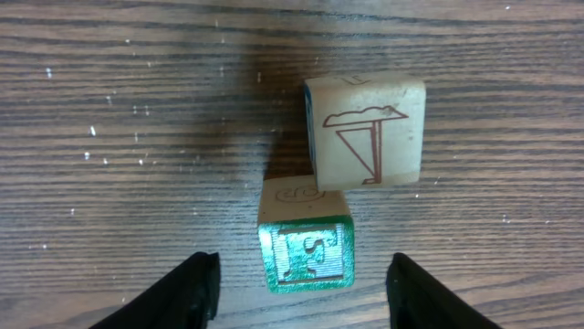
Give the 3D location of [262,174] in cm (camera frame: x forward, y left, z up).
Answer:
(11.8, 1.2, -0.4)

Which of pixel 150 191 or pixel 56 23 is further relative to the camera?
pixel 150 191

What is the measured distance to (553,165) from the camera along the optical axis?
12.0 centimetres

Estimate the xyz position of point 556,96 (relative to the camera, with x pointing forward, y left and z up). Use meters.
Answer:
(0.109, -0.098, 0.026)

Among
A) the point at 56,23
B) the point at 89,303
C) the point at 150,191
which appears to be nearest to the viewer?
the point at 56,23

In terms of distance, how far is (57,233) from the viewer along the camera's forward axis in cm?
12.6

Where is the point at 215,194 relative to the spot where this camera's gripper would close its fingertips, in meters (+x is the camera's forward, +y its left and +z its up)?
(0.026, 0.030, 0.022)

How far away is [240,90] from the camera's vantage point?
4.15 inches

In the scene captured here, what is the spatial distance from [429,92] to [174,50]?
0.091 m

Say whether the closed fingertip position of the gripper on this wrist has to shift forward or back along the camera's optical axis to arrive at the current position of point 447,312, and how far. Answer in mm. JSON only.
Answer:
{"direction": "back", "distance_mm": 36}

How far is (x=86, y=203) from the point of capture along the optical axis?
12.1cm

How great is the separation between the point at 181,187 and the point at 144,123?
0.093 ft

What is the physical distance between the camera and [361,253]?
135 millimetres

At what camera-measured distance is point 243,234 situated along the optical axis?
0.423 ft

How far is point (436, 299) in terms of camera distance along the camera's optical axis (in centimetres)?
6.5

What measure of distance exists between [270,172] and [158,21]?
65 millimetres

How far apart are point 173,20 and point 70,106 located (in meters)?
0.050

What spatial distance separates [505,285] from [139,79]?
0.187 metres

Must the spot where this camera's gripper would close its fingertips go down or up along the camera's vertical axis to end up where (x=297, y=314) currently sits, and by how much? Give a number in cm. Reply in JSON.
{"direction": "down", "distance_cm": 4.2}

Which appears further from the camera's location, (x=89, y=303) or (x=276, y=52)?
(x=89, y=303)

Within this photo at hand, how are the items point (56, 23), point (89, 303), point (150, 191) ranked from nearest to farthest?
point (56, 23), point (150, 191), point (89, 303)

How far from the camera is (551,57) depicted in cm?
10.4

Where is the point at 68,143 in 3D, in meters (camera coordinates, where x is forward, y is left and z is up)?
(0.111, 0.085, 0.008)

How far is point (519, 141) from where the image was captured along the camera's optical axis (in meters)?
0.116

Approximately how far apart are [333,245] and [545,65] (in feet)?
0.328

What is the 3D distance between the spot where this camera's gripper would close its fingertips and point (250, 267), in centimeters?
4.7
